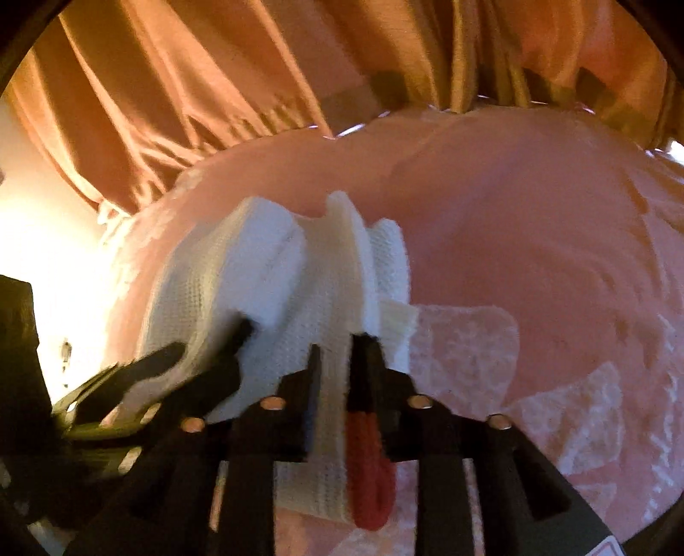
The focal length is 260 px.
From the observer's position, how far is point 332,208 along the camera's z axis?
0.229 meters

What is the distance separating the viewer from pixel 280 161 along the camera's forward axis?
0.409 m

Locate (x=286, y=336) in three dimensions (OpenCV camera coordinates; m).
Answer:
(-0.039, 0.032, 0.171)

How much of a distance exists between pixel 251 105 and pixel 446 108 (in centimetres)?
36.4

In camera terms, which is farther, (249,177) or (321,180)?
(249,177)

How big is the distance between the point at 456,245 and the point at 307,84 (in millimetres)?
331

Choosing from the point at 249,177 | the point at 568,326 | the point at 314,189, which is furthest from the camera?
the point at 249,177

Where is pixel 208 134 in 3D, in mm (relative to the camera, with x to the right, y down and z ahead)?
(-304, -343, 459)

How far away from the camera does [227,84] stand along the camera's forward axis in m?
0.343

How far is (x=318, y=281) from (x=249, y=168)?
36.2 centimetres

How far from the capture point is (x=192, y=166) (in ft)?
1.759

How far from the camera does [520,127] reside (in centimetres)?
28.5

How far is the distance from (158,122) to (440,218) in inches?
23.26

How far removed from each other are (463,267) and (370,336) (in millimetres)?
119

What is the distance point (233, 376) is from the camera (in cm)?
11.0

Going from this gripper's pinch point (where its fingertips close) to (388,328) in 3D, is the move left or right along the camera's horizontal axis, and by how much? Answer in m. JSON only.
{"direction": "right", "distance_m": 0.026}

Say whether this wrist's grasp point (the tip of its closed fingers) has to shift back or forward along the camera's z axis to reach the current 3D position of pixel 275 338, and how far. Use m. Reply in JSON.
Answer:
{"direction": "forward", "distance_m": 0.042}

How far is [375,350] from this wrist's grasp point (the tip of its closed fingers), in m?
0.024

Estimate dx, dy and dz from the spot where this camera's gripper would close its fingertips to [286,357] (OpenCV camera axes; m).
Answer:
(-0.039, 0.008, 0.033)

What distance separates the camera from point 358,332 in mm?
155

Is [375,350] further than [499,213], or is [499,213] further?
[499,213]

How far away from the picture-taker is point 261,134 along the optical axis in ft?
1.567

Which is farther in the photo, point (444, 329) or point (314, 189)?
point (314, 189)

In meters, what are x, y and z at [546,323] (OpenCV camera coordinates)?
(0.164, 0.029, 0.168)

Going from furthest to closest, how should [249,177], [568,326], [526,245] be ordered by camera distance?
1. [249,177]
2. [526,245]
3. [568,326]

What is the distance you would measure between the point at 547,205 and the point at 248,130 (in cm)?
55.3

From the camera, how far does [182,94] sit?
13.42 inches
